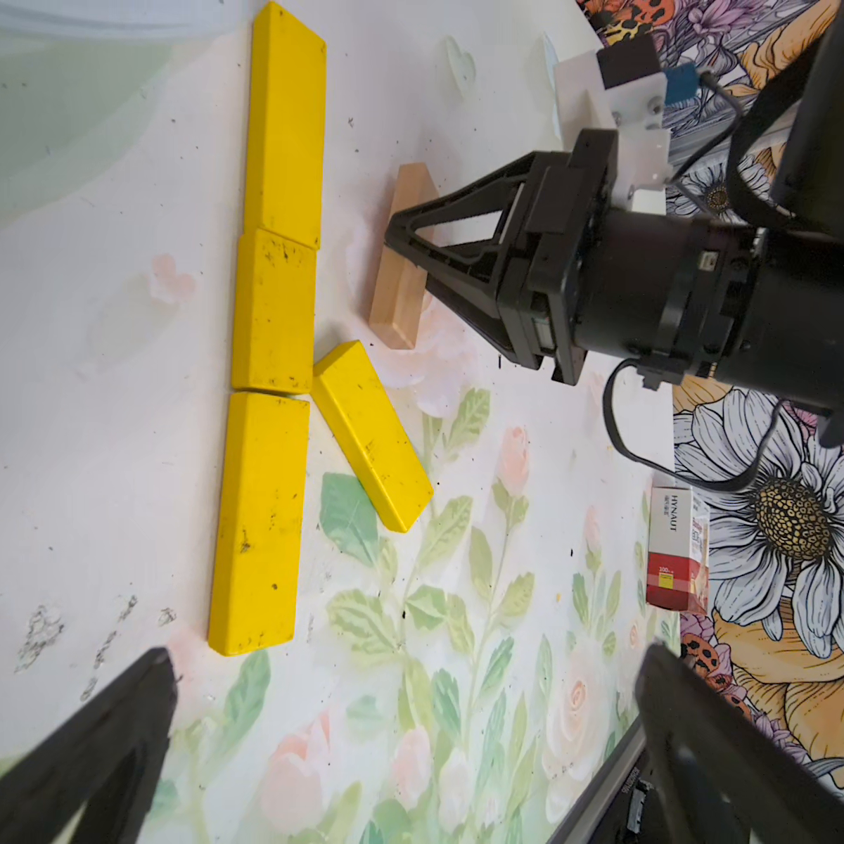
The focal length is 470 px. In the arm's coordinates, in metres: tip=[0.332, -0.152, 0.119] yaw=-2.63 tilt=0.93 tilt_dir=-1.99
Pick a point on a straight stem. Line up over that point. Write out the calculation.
Straight stem: at (274, 310)
Where the gripper would land: (190, 567)
Offset right in the image ≈ 0.027 m
Offset up in the image ≈ 0.089 m
Image right, in the arm's axes = (cos(yaw), sin(yaw)) = (cos(-2.63), sin(-2.63)) = (-0.872, -0.490)
Image up, in the arm's axes = (-sin(yaw), cos(yaw)) = (0.490, -0.872)
Move = offset right × image right + offset up × image up = 0.027 × (-0.872, -0.490) + 0.089 × (0.490, -0.872) = (0.020, -0.091) m
New position = tip + move = (0.332, -0.152) + (0.020, -0.091) = (0.352, -0.243) m
Length of the move = √(0.020² + (-0.091)²) = 0.093 m
Lined up already (within 0.02 m)? 0.093 ≥ 0.02, so no
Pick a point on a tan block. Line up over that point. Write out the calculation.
Tan block: at (399, 304)
Where the gripper would land: (190, 567)
Offset right in the image ≈ 0.097 m
Offset up in the image ≈ 0.103 m
Image right, in the arm's axes = (cos(yaw), sin(yaw)) = (cos(-2.63), sin(-2.63)) = (-0.872, -0.490)
Image up, in the arm's axes = (-sin(yaw), cos(yaw)) = (0.490, -0.872)
Move = offset right × image right + offset up × image up = 0.097 × (-0.872, -0.490) + 0.103 × (0.490, -0.872) = (-0.034, -0.137) m
New position = tip + move = (0.332, -0.152) + (-0.034, -0.137) = (0.298, -0.289) m
Length of the move = √((-0.034)² + (-0.137)²) = 0.141 m
Lined up already (within 0.02 m)? 0.141 ≥ 0.02, so no
